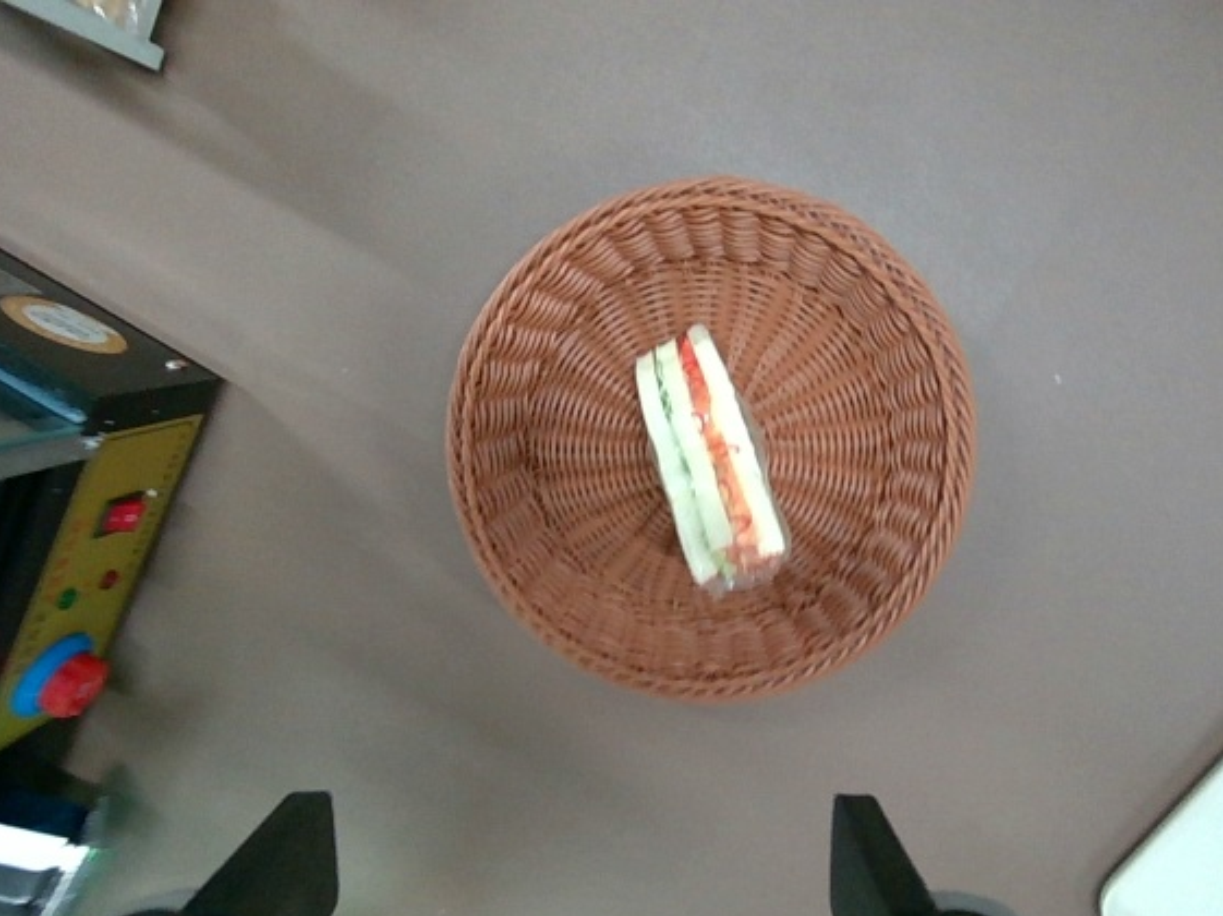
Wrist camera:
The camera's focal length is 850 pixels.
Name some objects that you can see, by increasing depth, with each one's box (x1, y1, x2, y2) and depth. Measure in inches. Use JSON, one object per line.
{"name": "wrapped sandwich", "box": [637, 325, 789, 591], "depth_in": 16.1}
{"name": "brown wicker basket", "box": [447, 177, 974, 702], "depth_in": 19.3}

